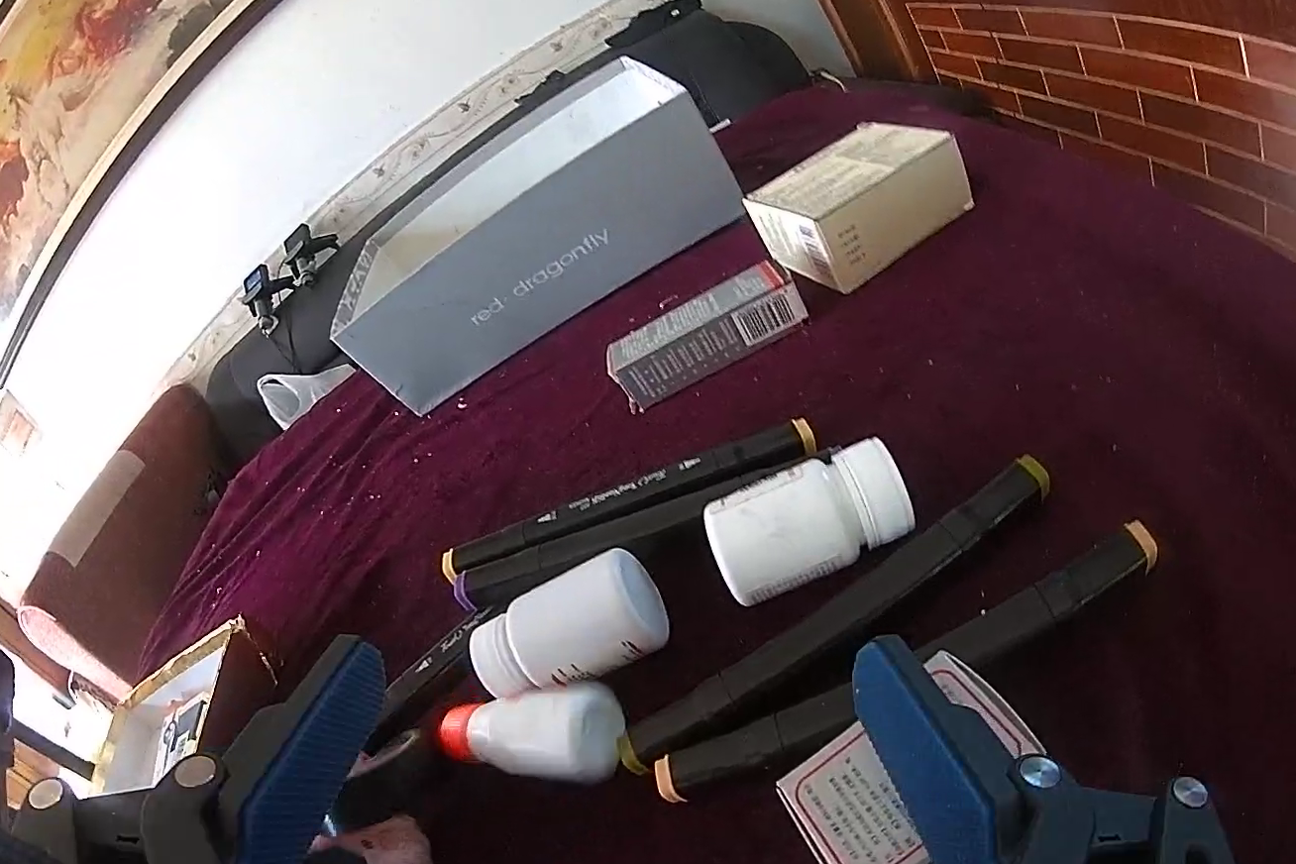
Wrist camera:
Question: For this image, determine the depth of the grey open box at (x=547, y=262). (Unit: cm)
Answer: about 36.7 cm

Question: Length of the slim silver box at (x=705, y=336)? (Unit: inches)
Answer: about 3.6 in

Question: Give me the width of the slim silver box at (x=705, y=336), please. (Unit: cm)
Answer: about 3.5 cm

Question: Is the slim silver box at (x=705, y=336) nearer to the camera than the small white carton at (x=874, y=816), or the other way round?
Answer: the small white carton

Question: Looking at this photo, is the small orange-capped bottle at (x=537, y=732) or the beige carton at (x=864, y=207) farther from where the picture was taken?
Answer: the beige carton

